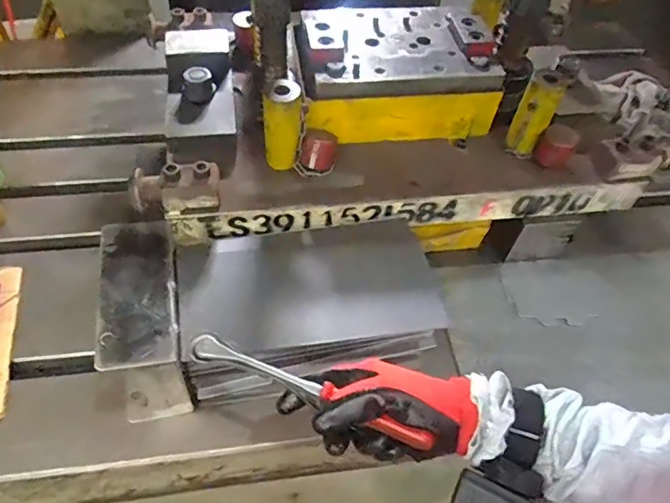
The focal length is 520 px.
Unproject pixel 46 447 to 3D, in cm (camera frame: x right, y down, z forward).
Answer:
(-29.9, 20.4, 52.9)

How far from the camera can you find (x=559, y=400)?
391mm

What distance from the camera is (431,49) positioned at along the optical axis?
63.9 cm

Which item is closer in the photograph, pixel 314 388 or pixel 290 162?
pixel 314 388

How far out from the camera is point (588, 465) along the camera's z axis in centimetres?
36.4

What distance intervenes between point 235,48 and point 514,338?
22.29 inches

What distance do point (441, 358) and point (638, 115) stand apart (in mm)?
561

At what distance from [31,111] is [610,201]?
900 mm

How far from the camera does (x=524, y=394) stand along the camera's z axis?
1.359ft

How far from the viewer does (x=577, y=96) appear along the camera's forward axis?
695mm

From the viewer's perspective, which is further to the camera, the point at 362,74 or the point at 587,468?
the point at 362,74

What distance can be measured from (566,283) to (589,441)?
0.367 m

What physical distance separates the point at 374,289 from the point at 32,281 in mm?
434

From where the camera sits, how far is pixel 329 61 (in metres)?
0.597

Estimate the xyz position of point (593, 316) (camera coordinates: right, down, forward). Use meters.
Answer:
(0.329, 0.082, 0.671)

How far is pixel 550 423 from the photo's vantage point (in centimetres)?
37.8

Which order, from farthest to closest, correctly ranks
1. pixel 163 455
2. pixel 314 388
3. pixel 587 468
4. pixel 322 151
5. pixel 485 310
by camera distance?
pixel 485 310 → pixel 322 151 → pixel 163 455 → pixel 314 388 → pixel 587 468

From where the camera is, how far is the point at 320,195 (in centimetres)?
58.6

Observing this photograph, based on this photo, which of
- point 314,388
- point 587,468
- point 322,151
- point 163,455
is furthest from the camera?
point 322,151

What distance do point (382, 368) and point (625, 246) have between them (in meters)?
0.508

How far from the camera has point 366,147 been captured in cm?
63.2

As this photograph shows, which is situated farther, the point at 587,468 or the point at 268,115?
the point at 268,115

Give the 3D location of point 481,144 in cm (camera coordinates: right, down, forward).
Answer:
(18.3, -13.4, 65.8)
